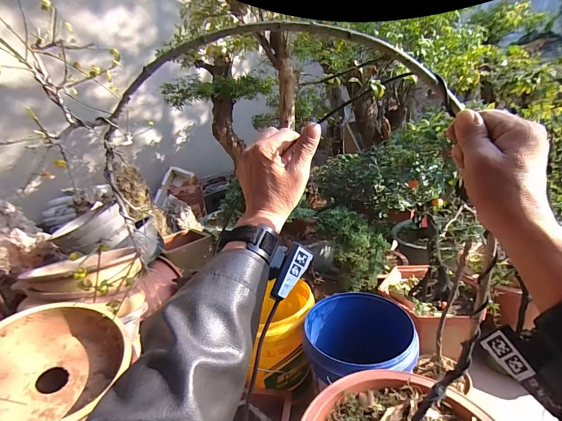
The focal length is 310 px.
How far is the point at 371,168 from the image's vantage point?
1.191 m

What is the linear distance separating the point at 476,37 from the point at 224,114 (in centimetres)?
148.2

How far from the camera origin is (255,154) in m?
0.359

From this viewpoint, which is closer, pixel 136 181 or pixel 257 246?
pixel 257 246

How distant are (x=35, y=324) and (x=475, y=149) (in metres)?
0.827

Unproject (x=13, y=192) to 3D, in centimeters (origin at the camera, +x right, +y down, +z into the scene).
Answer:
(-157.6, -10.6, 180.2)

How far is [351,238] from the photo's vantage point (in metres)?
1.128

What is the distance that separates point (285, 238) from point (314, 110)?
0.897 meters

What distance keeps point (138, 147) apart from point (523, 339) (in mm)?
2527

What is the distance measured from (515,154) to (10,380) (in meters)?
0.863

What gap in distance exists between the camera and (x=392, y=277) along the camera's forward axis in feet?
4.178

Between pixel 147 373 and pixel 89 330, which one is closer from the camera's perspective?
pixel 147 373

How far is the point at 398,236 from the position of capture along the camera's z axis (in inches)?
68.52

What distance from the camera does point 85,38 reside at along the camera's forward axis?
6.443ft

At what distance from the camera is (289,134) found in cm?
37.8

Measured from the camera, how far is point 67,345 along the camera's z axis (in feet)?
2.173

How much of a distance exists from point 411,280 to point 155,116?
2.162 metres

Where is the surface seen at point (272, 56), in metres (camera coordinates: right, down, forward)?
(-0.039, -0.707, 1.404)

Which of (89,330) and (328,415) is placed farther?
(89,330)

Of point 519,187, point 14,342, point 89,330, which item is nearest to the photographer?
point 519,187

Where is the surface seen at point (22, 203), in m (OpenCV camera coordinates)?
(-1.574, -0.040, 1.863)

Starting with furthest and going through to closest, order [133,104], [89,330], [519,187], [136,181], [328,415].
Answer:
[133,104], [136,181], [89,330], [328,415], [519,187]

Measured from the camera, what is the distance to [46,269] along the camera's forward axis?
0.865 m
